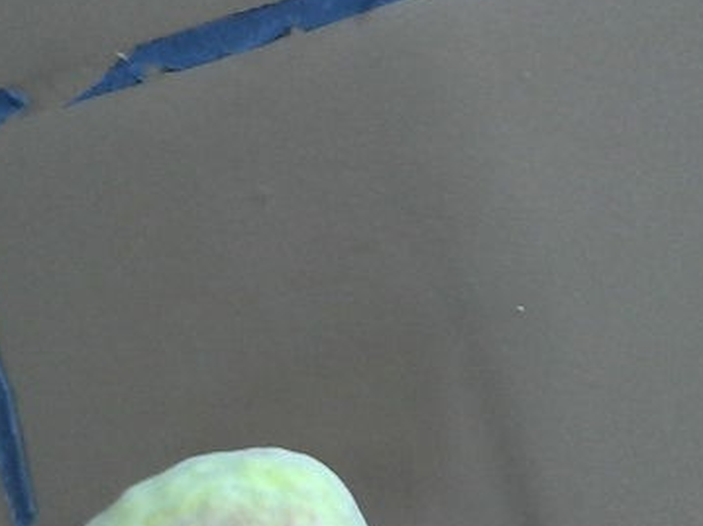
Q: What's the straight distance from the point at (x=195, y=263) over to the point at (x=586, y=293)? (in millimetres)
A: roughly 98 mm
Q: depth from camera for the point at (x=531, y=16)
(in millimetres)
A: roughly 229 mm
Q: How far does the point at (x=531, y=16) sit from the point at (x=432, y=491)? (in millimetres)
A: roughly 121 mm
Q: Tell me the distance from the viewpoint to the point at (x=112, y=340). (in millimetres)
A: roughly 230 mm
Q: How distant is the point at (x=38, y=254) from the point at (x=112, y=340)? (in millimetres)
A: roughly 30 mm
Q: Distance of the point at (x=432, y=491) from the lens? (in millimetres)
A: roughly 228 mm
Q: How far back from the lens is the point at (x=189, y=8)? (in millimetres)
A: roughly 230 mm
